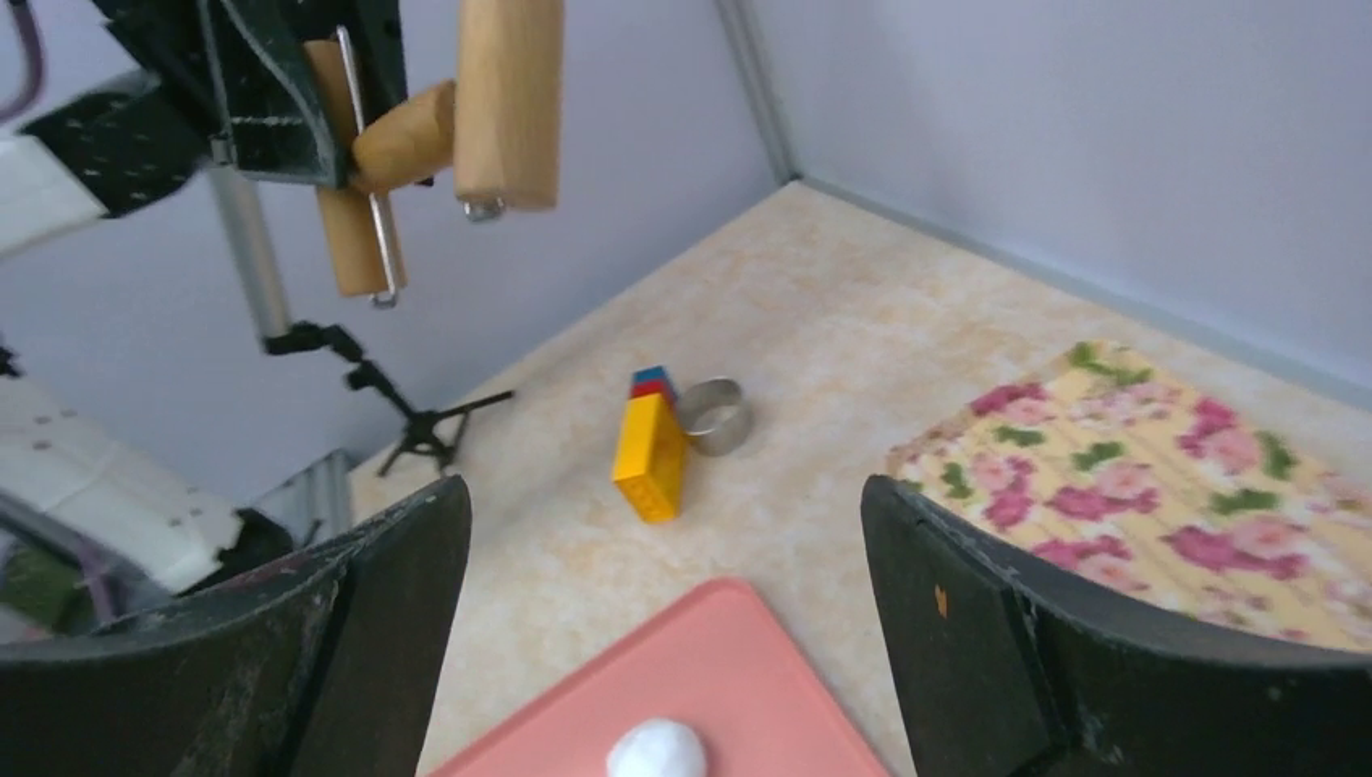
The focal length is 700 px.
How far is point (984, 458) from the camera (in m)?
0.535
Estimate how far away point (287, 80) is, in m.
0.268
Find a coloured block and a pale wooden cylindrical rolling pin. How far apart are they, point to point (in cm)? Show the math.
Coloured block: pixel (649, 457), depth ≈ 59.0 cm
Pale wooden cylindrical rolling pin: pixel (507, 138), depth ≈ 19.1 cm
Difference across the image ≈ 12.5 cm
Depth difference = 59.0 − 19.1 = 39.9 cm
Total distance = √(difference across the image² + depth difference²) = √(12.5² + 39.9²) = 41.8 cm
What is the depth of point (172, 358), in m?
0.784
